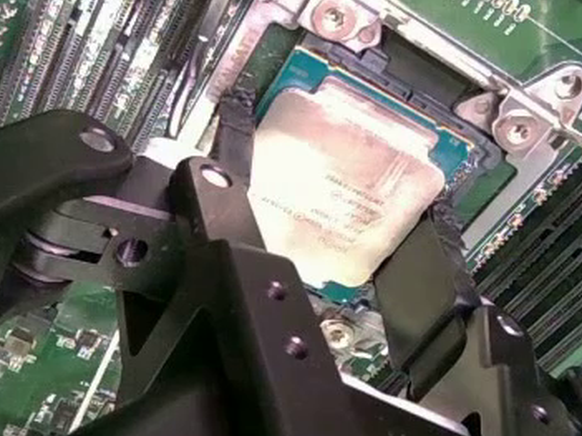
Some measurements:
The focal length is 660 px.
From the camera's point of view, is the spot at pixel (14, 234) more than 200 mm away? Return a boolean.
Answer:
false
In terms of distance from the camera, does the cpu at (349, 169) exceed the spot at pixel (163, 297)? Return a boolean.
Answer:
true
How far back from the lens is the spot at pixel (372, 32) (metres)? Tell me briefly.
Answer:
The spot at pixel (372, 32) appears at a camera distance of 0.133 m.
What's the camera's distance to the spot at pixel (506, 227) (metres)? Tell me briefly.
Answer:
The spot at pixel (506, 227) lies at roughly 0.160 m from the camera.
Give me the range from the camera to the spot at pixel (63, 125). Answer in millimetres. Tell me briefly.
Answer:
Along the camera's viewing axis, the spot at pixel (63, 125) is 102 mm out.
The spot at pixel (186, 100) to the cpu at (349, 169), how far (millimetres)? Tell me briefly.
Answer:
The distance of the spot at pixel (186, 100) from the cpu at (349, 169) is about 38 mm.
